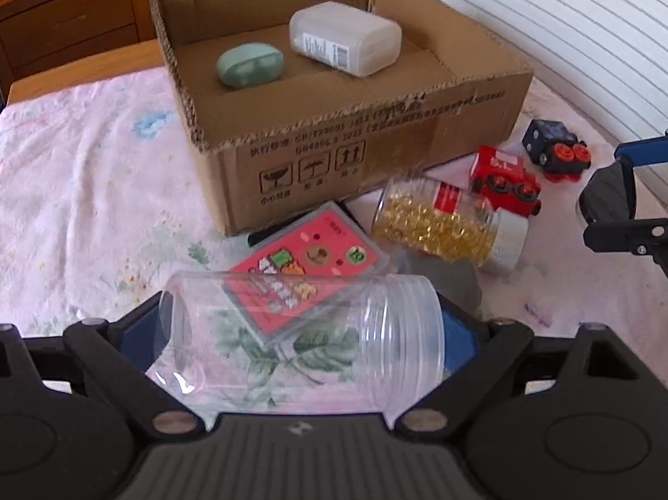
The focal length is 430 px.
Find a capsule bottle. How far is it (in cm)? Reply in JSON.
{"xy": [442, 225], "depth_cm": 23.6}
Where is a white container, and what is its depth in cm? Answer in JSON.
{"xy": [345, 37], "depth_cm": 33.5}
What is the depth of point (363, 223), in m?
0.280
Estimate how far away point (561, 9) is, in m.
0.448
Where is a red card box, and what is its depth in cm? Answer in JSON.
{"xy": [311, 253], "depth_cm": 24.1}
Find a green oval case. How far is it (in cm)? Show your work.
Pixel: (248, 66)
Opposite edges: (216, 73), (283, 55)
Size in the image = √((283 - 216)² + (73 - 55)²) = 69 px
True size ≈ 6.0 cm
Depth = focal length · true size / size in the image = 430 · 6.0 / 69 = 37.4 cm
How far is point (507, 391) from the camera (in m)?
0.071
